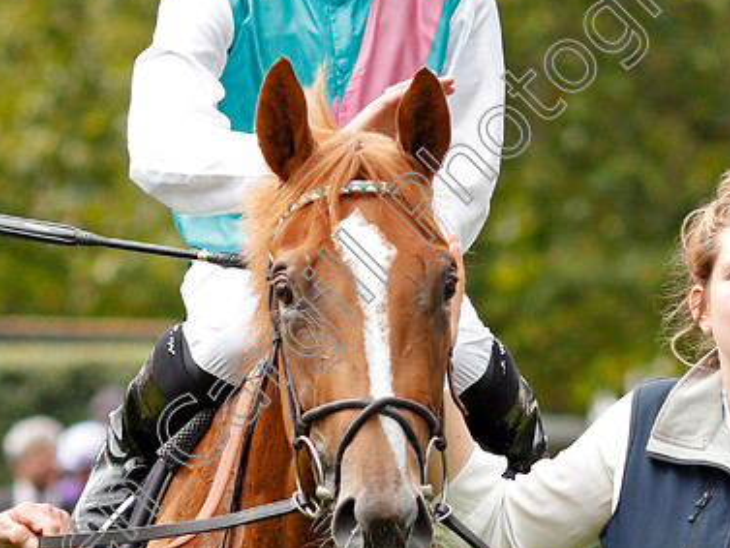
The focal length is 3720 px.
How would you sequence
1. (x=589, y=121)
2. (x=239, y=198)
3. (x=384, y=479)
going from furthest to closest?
(x=589, y=121), (x=239, y=198), (x=384, y=479)

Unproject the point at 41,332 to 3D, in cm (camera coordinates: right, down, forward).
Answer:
(-269, 48, 3085)

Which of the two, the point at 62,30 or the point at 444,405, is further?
the point at 62,30

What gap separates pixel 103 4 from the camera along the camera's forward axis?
35.2 m

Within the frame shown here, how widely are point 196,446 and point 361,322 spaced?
186cm

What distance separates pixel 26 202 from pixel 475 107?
29.8m

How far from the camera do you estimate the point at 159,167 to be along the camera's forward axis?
23.5 ft

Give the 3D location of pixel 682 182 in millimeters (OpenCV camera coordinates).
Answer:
(2786, -800, 32851)

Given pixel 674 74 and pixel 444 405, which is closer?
pixel 444 405

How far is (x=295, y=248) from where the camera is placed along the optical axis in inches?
249

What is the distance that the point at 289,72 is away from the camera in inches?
256

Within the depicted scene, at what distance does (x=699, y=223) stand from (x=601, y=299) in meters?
25.9

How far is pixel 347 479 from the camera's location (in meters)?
5.91

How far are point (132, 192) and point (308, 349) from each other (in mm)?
29730

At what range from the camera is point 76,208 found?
36745 mm

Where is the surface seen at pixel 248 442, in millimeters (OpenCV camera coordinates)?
(-220, 319, 7044)

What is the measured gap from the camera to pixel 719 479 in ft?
20.2

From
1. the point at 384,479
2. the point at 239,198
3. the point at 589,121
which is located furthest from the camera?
the point at 589,121

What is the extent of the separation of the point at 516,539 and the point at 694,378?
17.9 inches

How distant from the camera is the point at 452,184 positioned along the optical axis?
7.24 metres

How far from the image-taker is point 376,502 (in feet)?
19.0

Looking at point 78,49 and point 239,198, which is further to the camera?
point 78,49

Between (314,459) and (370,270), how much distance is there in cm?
33
